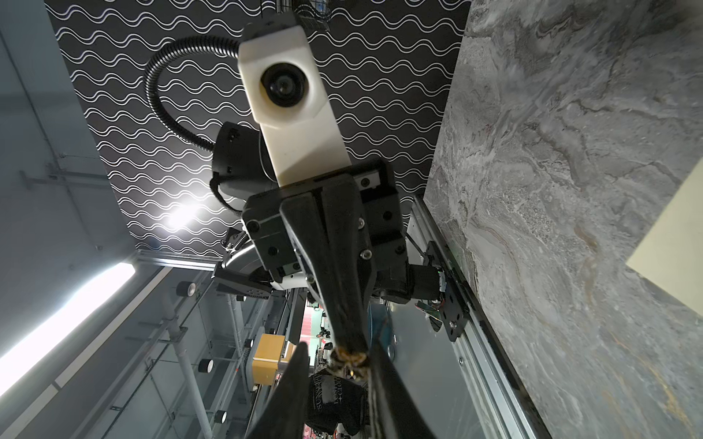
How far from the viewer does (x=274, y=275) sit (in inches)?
7.28

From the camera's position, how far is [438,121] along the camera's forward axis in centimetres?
65.0

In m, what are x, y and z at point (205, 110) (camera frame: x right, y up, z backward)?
(-0.355, 0.256, -0.647)

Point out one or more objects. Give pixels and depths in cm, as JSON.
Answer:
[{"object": "tiny gold earrings", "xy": [348, 357], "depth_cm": 9.3}]

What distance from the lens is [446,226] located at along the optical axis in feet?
1.701

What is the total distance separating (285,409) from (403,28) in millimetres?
688

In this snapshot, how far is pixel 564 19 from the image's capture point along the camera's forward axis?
259 mm

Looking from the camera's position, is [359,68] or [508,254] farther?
[359,68]

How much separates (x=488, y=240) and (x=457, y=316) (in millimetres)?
137

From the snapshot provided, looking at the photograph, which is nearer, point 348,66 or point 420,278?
point 420,278

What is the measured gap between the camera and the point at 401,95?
624 millimetres

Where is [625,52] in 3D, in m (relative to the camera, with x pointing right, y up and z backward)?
(0.231, 0.122, -0.198)

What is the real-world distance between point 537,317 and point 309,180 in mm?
282

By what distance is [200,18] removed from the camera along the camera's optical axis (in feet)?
1.839

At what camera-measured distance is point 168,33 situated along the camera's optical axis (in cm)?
57.6

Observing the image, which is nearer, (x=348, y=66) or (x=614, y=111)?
(x=614, y=111)

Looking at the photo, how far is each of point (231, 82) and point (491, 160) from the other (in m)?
0.605

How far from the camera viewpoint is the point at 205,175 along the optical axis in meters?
0.726
